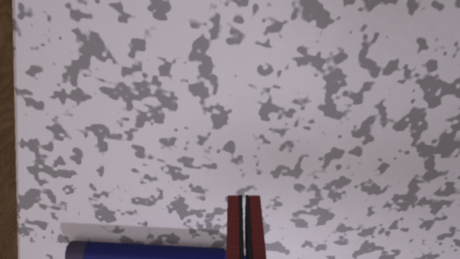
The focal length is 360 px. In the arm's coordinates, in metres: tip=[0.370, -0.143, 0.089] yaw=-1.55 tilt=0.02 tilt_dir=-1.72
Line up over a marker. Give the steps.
Marker: at (139, 251)
Going straight down, the gripper lands at: (238, 129)
Error right in the image ≈ -0.048 m
Error up in the image ≈ -0.064 m
Image right, in the arm's axes = (cos(yaw), sin(yaw)) = (cos(-1.55), sin(-1.55)) = (0.021, -1.000)
Image up, in the arm's axes = (-sin(yaw), cos(yaw)) = (1.000, 0.021)
Move = error right × image right + error up × image up = -0.048 × (0.021, -1.000) + (-0.064) × (1.000, 0.021) = (-0.065, 0.047) m
Goal = tip + move = (0.370, -0.143) + (-0.065, 0.047) = (0.305, -0.096) m
Length of the move = √((-0.065)² + 0.047²) = 0.080 m
Lined up to begin with (within 0.02 m)? 0.080 ≥ 0.02, so no
